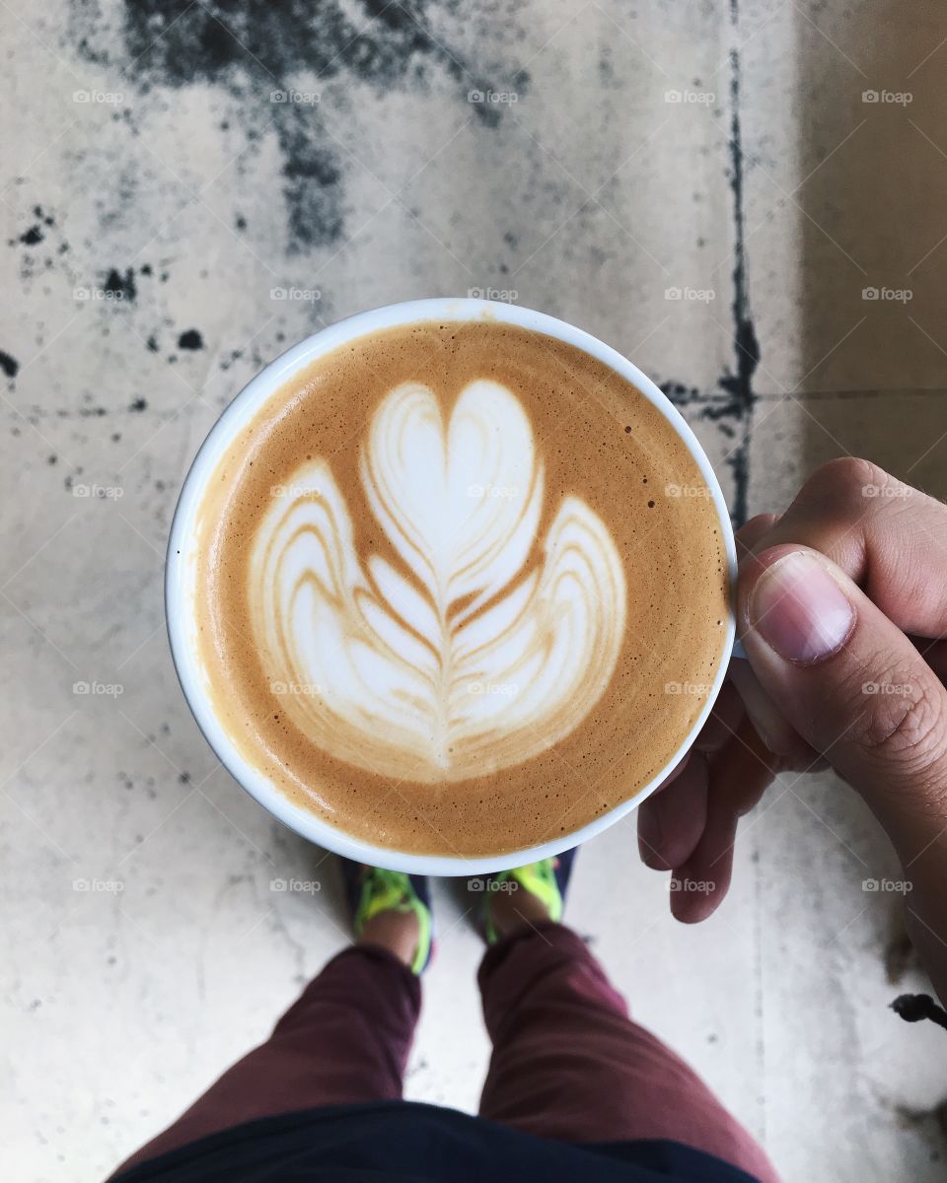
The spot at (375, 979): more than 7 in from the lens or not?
yes
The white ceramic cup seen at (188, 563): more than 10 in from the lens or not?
no
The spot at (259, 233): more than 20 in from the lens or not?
no
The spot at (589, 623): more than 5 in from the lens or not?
yes
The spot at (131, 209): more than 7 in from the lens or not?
yes
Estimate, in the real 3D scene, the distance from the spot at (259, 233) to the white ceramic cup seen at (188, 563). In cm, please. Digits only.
13.8
